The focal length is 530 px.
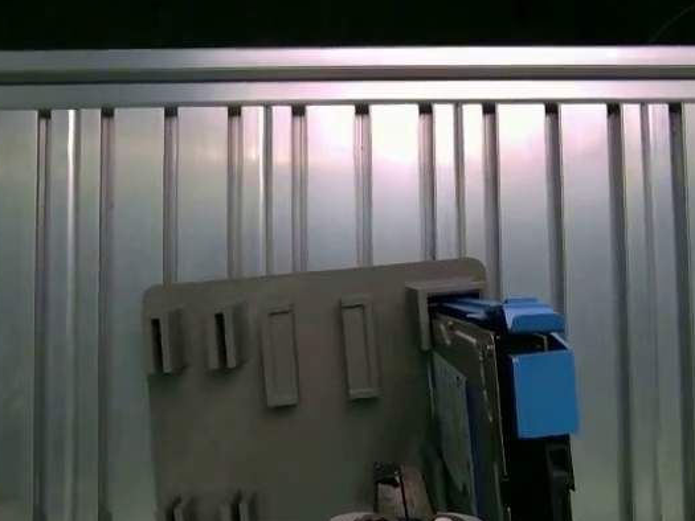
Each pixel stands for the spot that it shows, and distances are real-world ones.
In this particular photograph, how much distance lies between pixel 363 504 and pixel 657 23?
123.5 centimetres

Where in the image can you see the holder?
[283, 450]

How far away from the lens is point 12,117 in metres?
0.33

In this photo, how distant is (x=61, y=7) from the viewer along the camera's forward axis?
108.3 centimetres

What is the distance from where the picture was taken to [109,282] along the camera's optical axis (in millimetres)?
323

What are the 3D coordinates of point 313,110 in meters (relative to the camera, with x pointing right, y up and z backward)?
(-0.021, 0.094, -0.326)

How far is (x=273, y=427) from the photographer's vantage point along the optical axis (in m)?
0.31

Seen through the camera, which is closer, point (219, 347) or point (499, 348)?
point (499, 348)

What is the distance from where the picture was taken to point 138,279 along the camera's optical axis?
0.32 meters

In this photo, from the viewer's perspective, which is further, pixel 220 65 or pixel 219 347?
pixel 220 65

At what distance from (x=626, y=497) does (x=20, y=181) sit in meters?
0.42

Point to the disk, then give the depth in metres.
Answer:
(469, 396), 0.202 metres

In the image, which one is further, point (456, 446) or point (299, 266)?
point (299, 266)

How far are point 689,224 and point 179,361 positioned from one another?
1.058ft

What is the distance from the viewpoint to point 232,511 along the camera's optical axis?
11.82 inches

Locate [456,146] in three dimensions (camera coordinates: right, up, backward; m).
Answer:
(0.068, 0.072, -0.325)

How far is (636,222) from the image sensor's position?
0.32 m

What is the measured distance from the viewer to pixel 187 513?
0.30m

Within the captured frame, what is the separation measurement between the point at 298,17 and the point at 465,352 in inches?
41.48
